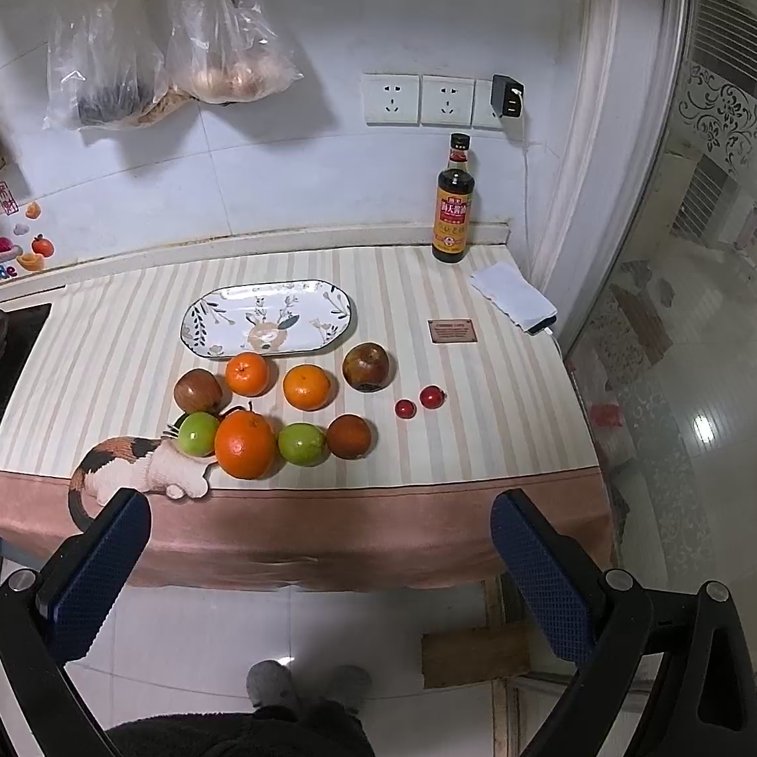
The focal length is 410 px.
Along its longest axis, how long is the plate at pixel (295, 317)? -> 27.6 centimetres
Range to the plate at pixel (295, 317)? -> 65.6 centimetres
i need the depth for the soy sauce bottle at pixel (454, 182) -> 59.4 centimetres
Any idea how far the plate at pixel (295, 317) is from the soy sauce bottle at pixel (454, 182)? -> 34.6 centimetres
